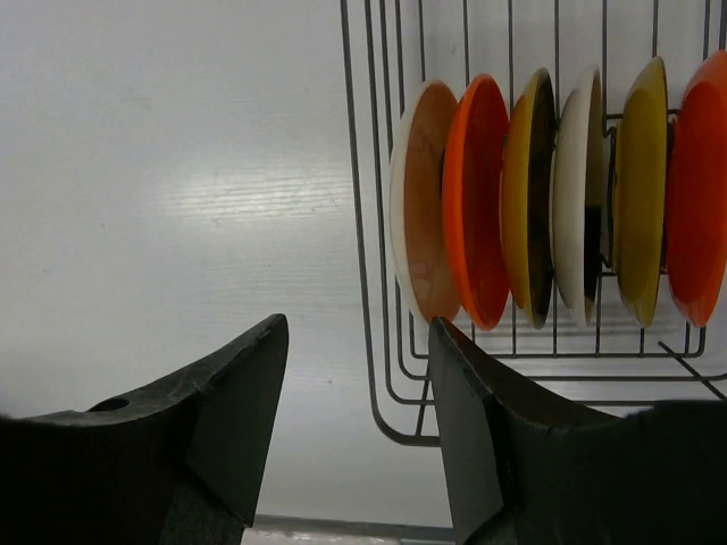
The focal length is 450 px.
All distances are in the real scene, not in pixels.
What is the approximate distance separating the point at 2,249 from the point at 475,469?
49.5 centimetres

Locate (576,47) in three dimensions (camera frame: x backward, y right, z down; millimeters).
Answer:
(-313, 144, -158)

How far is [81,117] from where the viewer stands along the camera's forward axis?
379mm

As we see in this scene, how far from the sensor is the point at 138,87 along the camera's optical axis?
0.367 metres

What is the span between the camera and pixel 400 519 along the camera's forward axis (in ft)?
1.305

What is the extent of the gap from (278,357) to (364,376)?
9.91 inches

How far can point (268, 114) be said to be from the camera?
355 mm

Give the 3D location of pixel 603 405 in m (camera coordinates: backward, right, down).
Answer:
(-0.351, 0.183, 0.109)

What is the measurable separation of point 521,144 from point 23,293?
459 millimetres

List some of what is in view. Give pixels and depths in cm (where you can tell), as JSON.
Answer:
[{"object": "cream end plate", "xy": [420, 217]}, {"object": "wire dish rack", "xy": [369, 285]}, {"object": "desk", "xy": [172, 170], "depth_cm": 37.5}]

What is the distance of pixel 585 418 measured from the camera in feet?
0.224

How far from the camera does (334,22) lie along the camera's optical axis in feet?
1.101

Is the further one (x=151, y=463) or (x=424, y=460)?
(x=424, y=460)

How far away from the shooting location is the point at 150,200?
1.253 ft

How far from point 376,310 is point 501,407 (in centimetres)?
29.5

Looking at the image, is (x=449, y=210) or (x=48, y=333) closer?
(x=449, y=210)

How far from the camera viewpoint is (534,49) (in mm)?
317

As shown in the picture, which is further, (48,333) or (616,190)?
(48,333)
